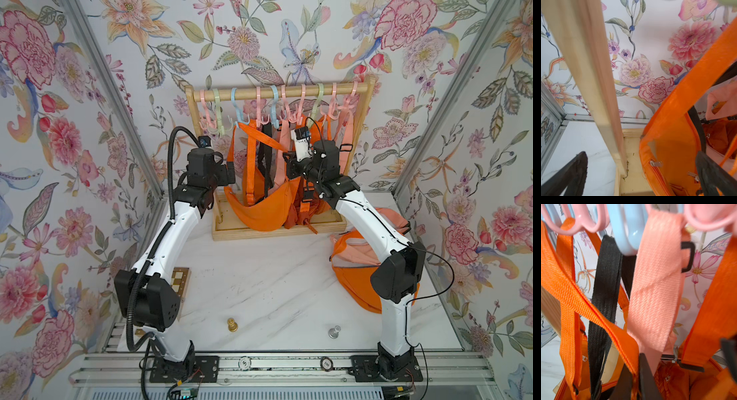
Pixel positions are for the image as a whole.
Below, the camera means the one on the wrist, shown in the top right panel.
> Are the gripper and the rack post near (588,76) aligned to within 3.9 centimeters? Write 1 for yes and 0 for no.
0
